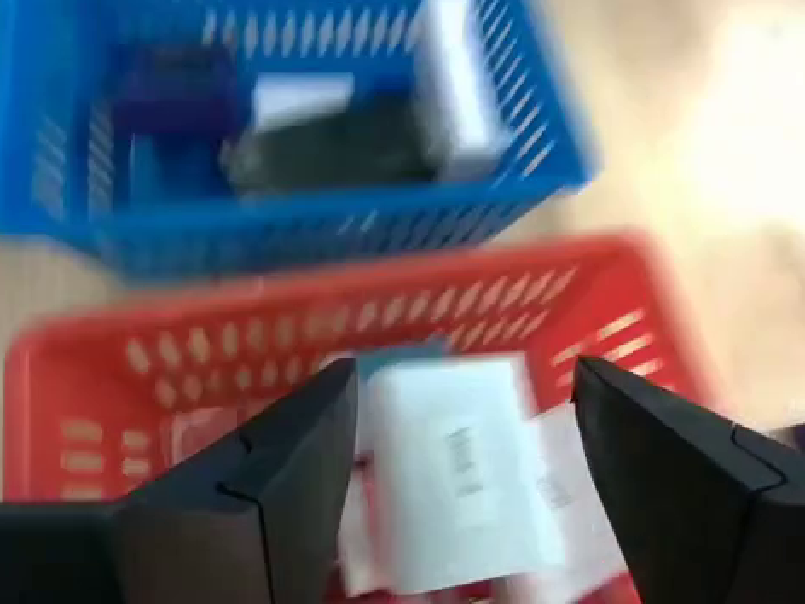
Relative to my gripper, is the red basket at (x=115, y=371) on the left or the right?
I'm going with left.

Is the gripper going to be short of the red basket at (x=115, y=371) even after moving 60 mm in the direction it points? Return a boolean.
false

